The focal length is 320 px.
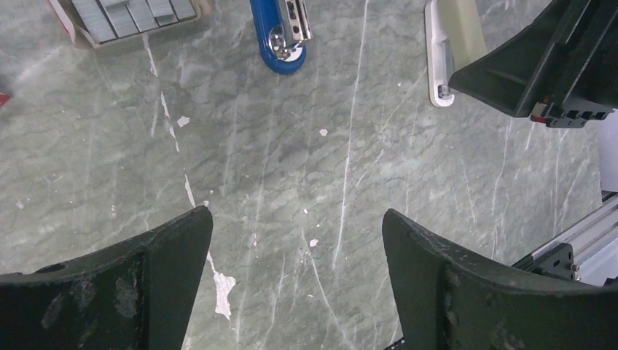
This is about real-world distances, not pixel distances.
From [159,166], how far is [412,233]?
0.581 ft

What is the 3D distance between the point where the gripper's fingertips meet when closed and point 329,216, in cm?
13.2

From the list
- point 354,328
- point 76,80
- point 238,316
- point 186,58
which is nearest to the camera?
point 76,80

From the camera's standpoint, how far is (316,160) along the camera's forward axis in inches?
10.61

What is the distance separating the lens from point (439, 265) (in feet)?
0.279

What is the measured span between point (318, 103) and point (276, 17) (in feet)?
0.242

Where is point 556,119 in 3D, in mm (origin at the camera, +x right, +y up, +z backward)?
(173, 40, -217)

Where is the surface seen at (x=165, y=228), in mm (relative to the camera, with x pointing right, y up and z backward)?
(-50, -18, -109)

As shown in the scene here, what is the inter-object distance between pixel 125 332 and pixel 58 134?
16.6 cm

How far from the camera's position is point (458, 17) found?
11.12 inches

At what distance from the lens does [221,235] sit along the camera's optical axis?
0.776 ft

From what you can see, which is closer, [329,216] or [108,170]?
[108,170]

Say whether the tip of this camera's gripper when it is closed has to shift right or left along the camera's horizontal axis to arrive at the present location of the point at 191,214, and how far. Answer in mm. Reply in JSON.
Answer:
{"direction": "left", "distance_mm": 41}

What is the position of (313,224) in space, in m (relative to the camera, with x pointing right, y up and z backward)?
(0.004, -0.041, -0.271)

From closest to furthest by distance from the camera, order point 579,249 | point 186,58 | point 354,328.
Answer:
point 186,58, point 354,328, point 579,249

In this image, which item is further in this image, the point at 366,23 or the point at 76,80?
the point at 366,23

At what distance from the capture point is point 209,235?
0.147 meters

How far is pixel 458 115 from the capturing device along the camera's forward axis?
34.6cm

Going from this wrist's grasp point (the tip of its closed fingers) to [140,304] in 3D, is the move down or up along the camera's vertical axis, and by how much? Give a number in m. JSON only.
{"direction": "down", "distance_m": 0.018}

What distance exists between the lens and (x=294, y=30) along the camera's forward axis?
8.70 inches

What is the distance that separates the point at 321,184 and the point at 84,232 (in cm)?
17.4

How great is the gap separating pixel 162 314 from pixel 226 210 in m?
0.139

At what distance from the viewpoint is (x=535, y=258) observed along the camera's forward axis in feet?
1.396

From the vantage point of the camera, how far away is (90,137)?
0.645ft

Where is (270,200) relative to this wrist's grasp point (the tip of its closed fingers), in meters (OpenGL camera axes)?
(-0.024, -0.002, -0.103)

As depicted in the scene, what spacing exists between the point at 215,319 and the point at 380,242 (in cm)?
16.2

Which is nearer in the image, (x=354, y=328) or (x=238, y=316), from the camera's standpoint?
(x=238, y=316)
